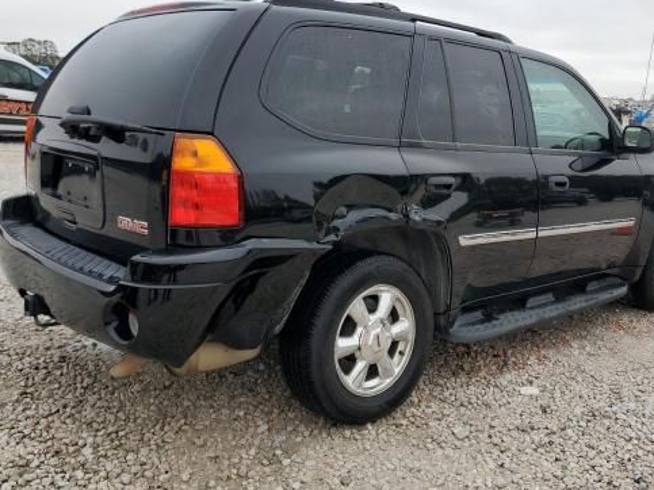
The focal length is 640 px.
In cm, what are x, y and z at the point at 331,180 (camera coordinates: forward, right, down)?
(257, 2, -26)

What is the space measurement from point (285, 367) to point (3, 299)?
247 centimetres

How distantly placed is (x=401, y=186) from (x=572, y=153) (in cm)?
150

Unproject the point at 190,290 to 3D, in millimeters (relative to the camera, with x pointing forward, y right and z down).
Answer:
(2289, -476, 157)

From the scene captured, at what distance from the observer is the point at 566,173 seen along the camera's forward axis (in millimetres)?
3632

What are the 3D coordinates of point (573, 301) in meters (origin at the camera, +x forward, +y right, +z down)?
(3.87, 1.52, 0.35)

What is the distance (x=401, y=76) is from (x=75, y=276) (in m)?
1.66

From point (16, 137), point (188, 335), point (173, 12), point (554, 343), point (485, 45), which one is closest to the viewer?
point (188, 335)

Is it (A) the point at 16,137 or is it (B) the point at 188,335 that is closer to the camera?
(B) the point at 188,335

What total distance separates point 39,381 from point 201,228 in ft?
5.01

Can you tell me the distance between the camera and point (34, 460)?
2.66 m

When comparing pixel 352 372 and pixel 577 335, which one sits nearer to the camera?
pixel 352 372

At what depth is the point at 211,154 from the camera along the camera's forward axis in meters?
2.32

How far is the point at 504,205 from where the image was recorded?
326 cm

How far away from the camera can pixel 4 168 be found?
1061 centimetres

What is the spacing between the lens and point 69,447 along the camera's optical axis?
276 centimetres

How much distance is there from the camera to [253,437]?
2863 millimetres

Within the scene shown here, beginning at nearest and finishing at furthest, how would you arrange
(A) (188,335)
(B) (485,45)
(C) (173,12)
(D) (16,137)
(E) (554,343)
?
(A) (188,335), (C) (173,12), (B) (485,45), (E) (554,343), (D) (16,137)

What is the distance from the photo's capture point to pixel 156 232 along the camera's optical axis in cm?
238

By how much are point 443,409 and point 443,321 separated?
427mm

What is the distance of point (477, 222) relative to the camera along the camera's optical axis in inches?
124

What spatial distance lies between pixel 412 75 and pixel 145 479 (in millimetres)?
2095

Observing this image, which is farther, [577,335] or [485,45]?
[577,335]
